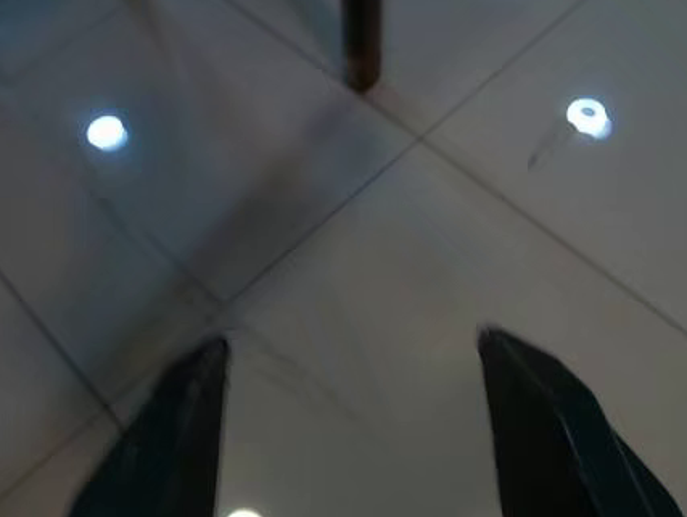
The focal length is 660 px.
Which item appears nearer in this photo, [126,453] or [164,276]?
[126,453]

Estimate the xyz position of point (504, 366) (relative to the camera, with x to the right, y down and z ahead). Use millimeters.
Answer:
(25, 17, 106)

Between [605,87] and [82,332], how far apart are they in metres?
0.800

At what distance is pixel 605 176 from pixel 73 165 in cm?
73.9

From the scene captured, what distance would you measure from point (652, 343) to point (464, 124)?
38.4 cm

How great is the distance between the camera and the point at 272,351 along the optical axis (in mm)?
811

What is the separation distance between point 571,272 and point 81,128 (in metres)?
0.719

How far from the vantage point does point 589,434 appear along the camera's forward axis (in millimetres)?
76

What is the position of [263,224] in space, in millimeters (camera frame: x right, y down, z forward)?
(-108, -45, 890)

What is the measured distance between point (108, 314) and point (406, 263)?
386 millimetres

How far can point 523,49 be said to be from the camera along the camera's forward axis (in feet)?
3.400

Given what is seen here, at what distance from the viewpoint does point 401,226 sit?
2.923 feet

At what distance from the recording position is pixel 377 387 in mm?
792

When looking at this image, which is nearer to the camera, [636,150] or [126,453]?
[126,453]

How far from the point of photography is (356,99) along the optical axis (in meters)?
0.994

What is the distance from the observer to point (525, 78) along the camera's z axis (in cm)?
100.7

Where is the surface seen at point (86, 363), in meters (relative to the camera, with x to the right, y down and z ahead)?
(-0.319, 0.130, 0.802)

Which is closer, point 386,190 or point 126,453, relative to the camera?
point 126,453

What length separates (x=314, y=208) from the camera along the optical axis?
2.963ft

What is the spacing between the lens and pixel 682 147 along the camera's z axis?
3.050 ft

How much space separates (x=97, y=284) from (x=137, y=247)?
0.071m
